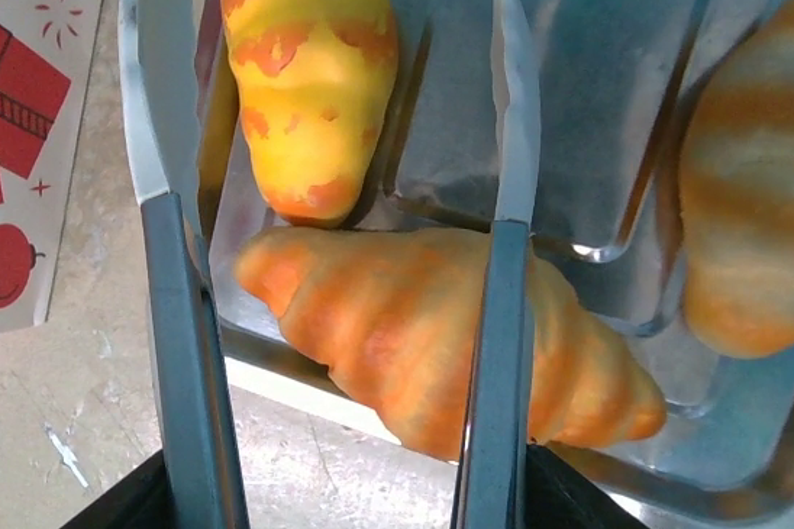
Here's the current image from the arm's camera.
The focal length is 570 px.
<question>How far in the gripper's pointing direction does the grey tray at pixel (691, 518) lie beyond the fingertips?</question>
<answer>6.7cm</answer>
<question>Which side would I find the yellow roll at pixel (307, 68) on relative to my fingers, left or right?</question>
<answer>Left</answer>
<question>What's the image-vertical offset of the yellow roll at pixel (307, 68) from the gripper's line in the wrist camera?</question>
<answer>Up: 4.9cm</answer>
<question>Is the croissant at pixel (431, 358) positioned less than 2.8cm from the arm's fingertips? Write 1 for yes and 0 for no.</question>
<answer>0</answer>
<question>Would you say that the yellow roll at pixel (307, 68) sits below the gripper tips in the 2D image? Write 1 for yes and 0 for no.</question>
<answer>0</answer>
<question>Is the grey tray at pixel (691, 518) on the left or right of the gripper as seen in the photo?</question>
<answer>Right</answer>
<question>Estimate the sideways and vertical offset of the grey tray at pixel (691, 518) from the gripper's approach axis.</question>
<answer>Right: 11.8cm, then down: 9.0cm</answer>
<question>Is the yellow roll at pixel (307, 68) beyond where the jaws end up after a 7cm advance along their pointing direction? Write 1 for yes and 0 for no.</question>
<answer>1</answer>
